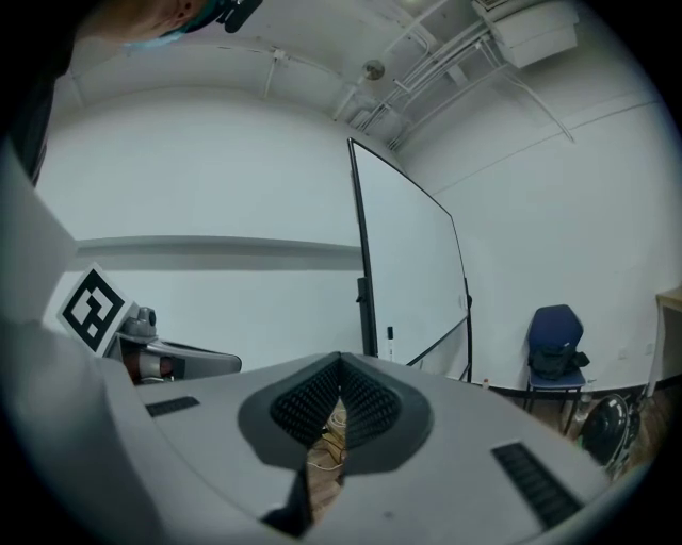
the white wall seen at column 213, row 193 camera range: 690 millimeters
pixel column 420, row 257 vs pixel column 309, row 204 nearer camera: Pixel column 420, row 257
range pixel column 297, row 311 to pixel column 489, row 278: 1608 millimeters
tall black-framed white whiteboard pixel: column 411, row 266
